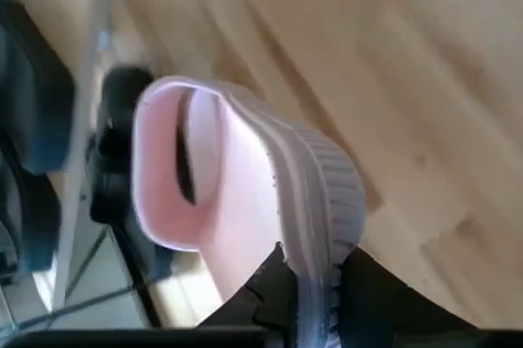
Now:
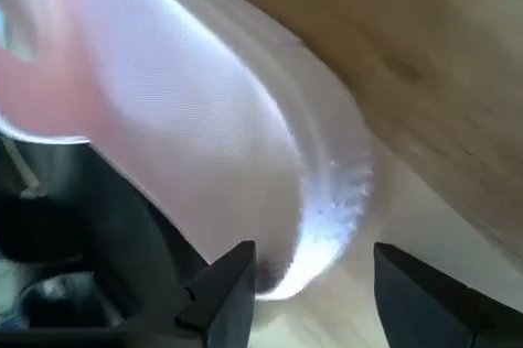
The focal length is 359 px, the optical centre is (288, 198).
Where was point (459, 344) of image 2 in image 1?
on the gripper
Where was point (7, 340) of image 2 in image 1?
on the gripper
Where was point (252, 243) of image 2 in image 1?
on the gripper
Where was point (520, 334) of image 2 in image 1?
on the gripper
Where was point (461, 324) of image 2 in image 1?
on the gripper
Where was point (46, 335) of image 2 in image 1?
on the gripper
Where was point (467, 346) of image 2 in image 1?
on the gripper
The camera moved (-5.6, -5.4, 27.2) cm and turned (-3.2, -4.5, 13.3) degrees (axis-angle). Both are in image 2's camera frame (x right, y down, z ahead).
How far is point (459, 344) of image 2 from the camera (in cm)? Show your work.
Same point in image 1: it moves with the camera, so can't triangulate
Estimated depth ≈ 6.3 cm
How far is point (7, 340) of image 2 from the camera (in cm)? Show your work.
Same point in image 1: it moves with the camera, so can't triangulate
Estimated depth ≈ 3.3 cm
